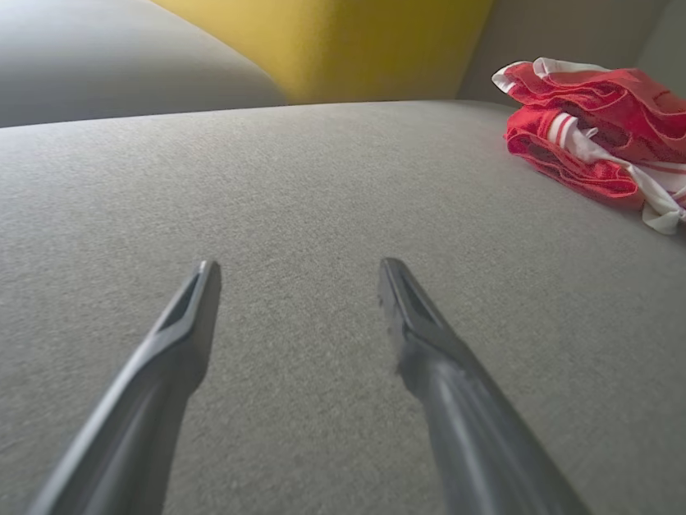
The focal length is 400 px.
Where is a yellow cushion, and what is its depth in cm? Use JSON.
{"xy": [349, 2], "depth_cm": 52.9}
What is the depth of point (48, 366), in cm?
12.7
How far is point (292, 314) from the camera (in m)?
0.160
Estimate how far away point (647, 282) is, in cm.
22.6
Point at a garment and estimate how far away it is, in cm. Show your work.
Pixel: (609, 134)
Edge pixels: (596, 199), (654, 82)
Size in pixels = √((654 - 596)² + (199 - 82)²) = 131 px
True size ≈ 10.4 cm
Depth = focal length · true size / size in pixels = 400 · 10.4 / 131 = 31.8 cm
